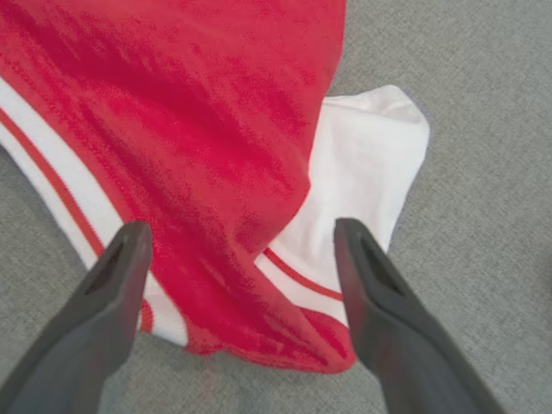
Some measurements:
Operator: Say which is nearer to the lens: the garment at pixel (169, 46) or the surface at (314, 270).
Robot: garment at pixel (169, 46)
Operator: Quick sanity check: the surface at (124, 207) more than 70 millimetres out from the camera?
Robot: Yes
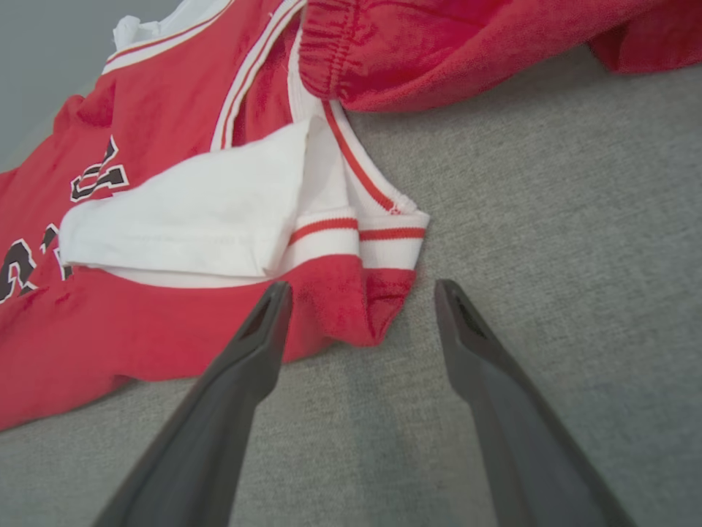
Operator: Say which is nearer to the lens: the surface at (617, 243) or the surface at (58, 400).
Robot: surface at (617, 243)
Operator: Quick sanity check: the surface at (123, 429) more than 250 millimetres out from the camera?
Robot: No
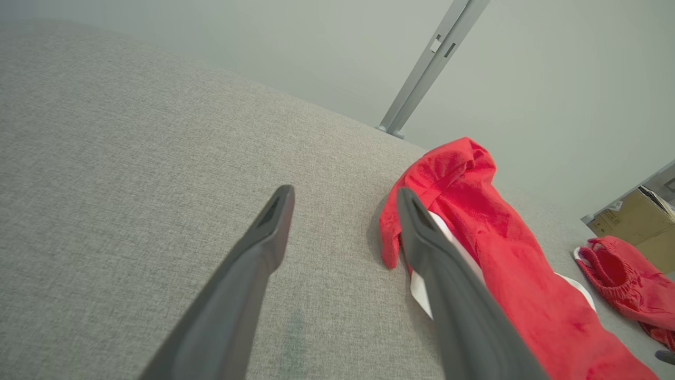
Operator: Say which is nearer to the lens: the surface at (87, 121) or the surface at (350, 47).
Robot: surface at (87, 121)
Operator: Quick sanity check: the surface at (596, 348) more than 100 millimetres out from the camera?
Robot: Yes
